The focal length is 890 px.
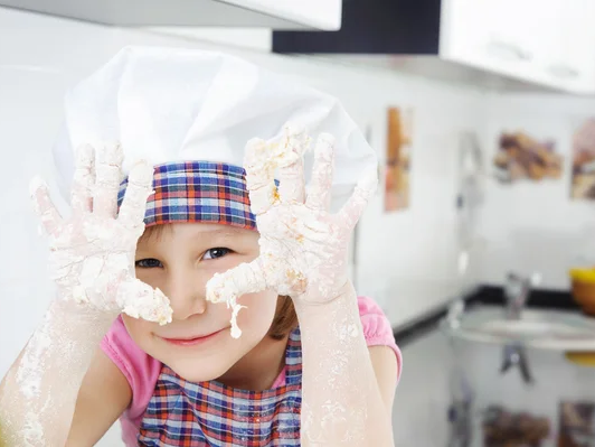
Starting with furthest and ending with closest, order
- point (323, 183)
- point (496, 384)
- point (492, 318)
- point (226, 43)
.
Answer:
point (492, 318), point (496, 384), point (226, 43), point (323, 183)

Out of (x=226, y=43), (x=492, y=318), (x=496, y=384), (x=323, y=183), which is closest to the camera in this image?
(x=323, y=183)

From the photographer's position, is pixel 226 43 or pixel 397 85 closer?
pixel 226 43

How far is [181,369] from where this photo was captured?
2.49 ft

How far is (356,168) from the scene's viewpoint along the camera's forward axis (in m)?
0.80

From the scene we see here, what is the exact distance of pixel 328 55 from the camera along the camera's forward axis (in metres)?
1.46

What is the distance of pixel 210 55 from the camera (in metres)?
0.75

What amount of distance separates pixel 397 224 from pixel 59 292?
1555 millimetres

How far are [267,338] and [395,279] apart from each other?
1249mm

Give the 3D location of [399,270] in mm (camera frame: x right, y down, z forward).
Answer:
(251, 115, 2183)

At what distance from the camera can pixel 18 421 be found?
2.27 feet

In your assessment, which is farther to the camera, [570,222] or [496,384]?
[570,222]

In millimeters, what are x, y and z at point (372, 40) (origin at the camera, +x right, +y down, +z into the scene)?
(119, -289, 1410)

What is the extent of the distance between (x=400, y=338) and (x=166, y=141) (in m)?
1.57

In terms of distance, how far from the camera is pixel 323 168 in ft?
2.07

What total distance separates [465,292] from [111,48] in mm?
1889

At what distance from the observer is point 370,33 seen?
1410 mm

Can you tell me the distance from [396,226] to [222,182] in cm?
143

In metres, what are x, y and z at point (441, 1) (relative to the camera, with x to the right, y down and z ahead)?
(0.21, -0.33, 1.31)

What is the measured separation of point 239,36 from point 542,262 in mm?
1722

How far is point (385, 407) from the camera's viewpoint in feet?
2.69

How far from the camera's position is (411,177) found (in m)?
2.21

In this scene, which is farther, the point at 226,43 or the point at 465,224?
the point at 465,224
